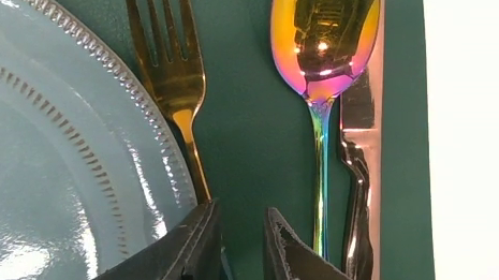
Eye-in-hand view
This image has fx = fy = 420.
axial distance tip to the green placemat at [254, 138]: 36 mm
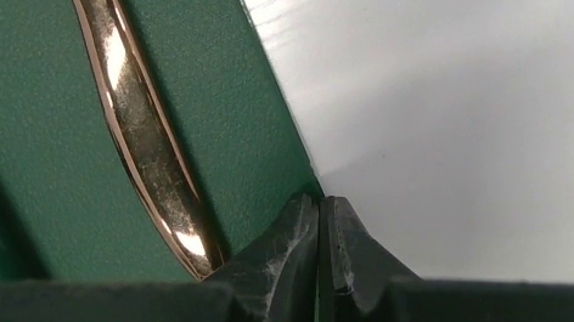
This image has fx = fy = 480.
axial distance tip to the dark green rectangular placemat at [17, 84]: 18 mm
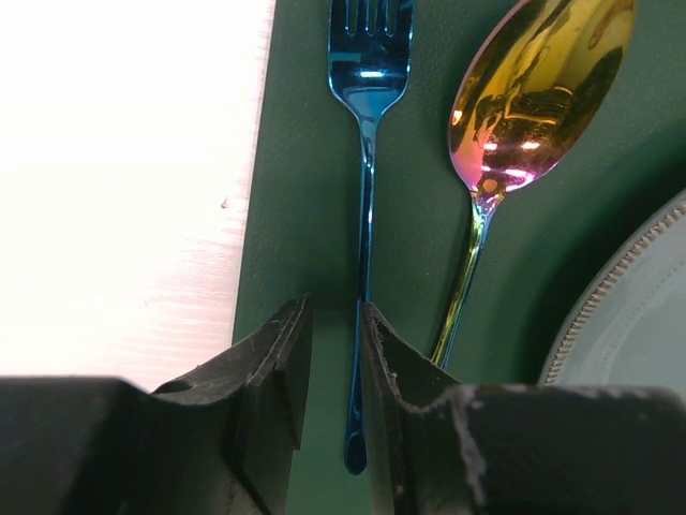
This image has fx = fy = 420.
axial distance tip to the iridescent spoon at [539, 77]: 18 mm
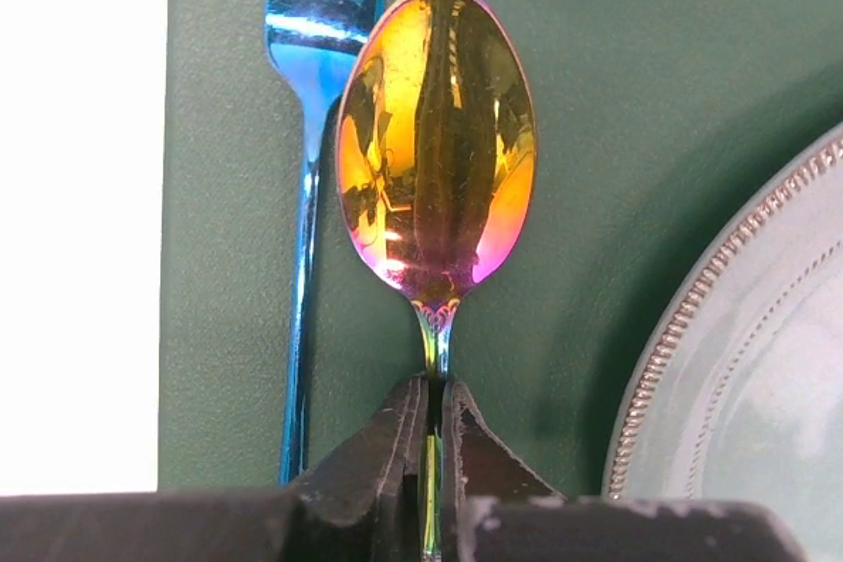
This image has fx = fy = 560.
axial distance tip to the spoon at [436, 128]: 19 mm
